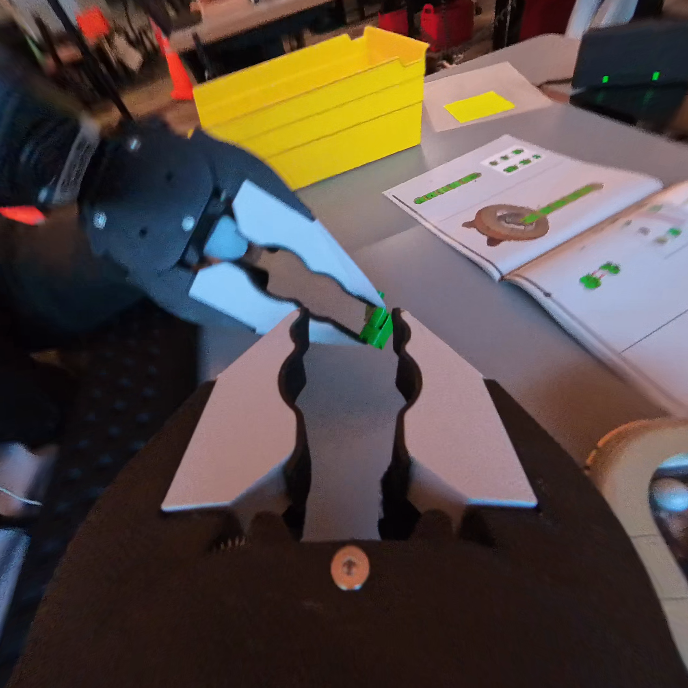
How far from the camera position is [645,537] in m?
0.105

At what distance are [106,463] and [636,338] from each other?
1.137ft

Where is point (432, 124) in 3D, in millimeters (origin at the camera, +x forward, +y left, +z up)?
(465, -129, 320)

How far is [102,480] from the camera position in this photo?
0.698 feet

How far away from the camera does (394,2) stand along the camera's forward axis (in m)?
3.365

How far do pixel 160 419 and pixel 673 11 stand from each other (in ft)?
13.817

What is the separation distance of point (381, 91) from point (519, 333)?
1.074 ft

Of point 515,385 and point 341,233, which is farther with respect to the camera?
point 341,233

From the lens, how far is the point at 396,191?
14.75 inches

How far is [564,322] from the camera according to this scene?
211mm

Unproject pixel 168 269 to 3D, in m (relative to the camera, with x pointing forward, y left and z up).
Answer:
(0.175, 0.092, 0.040)

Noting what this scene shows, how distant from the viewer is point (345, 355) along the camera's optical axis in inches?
9.85

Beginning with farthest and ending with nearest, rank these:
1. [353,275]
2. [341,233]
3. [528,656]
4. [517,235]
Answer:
[341,233] > [517,235] > [353,275] > [528,656]

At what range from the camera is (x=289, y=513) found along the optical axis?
19.0 centimetres

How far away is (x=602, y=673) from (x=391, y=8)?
4.992 meters

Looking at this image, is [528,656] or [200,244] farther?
[200,244]

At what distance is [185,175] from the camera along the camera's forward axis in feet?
0.539

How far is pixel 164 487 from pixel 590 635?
0.242 feet

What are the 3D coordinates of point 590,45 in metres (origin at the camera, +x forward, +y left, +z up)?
(0.388, -0.305, 0.370)

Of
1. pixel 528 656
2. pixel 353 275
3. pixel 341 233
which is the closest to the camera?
pixel 528 656

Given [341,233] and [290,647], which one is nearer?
[290,647]

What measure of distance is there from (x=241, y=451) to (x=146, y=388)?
0.712 feet

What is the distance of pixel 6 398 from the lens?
0.237 metres
